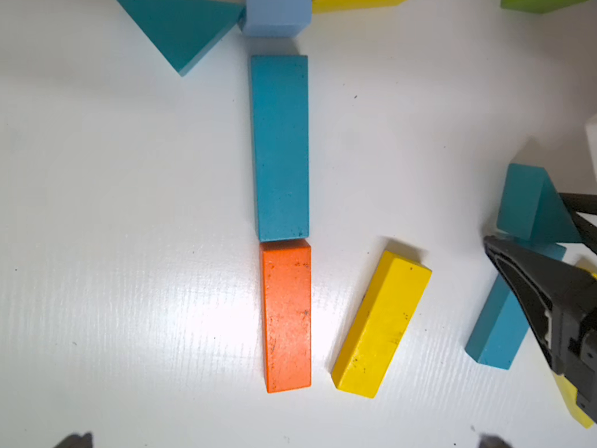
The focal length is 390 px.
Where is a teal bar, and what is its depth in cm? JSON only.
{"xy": [280, 146], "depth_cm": 20.4}
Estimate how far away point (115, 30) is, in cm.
18.8
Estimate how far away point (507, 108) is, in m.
0.238
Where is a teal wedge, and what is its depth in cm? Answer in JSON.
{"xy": [177, 23], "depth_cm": 16.7}
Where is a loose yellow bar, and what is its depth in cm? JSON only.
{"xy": [382, 324], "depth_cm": 24.7}
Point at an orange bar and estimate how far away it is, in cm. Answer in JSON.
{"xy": [287, 315], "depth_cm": 23.1}
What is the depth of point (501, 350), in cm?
27.2
